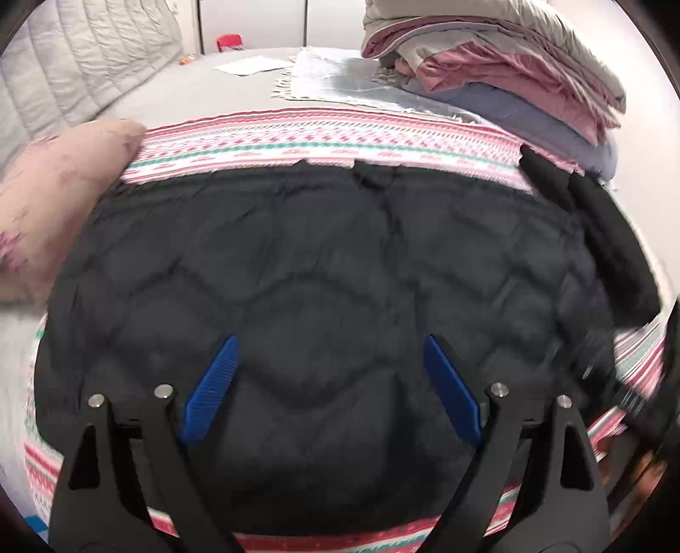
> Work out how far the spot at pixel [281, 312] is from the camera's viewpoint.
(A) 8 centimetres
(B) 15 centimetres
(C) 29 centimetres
(B)
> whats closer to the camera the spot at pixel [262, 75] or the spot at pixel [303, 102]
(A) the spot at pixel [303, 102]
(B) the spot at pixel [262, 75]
(A)
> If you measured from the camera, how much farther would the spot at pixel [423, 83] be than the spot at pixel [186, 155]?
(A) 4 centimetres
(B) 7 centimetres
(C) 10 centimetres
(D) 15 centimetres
(C)
